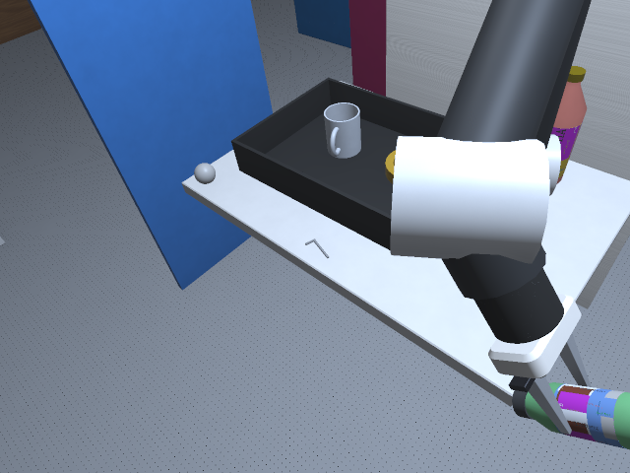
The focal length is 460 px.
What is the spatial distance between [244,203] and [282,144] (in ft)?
0.640

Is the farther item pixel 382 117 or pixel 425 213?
pixel 382 117

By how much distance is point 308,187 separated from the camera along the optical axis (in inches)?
32.36

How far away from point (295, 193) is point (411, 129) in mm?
300

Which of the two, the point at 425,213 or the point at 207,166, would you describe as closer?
the point at 425,213

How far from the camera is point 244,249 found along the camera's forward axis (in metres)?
1.673

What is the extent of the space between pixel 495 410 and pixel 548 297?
96.7 centimetres

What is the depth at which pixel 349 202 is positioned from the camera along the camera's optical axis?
762 millimetres

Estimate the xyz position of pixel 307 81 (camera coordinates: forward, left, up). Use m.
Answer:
(2.504, 0.040, 0.852)

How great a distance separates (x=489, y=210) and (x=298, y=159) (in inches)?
27.33

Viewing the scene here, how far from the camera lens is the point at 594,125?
3.347ft

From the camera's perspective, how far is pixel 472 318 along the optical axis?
66.0 cm

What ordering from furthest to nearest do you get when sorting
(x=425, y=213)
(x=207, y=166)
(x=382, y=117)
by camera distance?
(x=382, y=117) → (x=207, y=166) → (x=425, y=213)

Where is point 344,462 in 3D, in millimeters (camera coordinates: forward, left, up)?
(1132, -72, -562)

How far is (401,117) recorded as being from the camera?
0.965 metres

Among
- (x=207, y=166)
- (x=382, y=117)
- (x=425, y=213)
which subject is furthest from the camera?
(x=382, y=117)

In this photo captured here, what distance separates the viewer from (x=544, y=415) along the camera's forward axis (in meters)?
0.401

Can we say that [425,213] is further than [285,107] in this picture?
No

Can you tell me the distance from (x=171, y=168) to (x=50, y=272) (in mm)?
751

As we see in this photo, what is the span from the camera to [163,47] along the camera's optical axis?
114.3cm

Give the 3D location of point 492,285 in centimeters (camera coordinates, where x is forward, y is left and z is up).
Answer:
(33.6, -13.2, -3.6)

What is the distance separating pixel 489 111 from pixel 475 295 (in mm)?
138

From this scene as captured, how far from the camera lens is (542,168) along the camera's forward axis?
30.2cm
